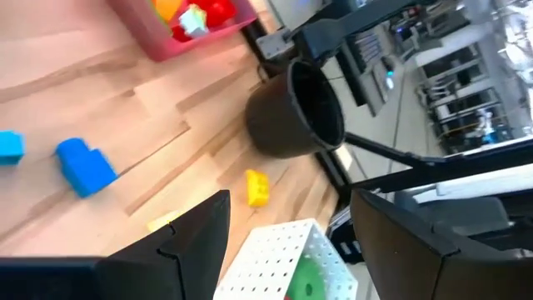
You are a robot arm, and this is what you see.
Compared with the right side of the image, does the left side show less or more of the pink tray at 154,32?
more
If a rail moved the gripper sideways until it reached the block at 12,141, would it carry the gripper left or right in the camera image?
left
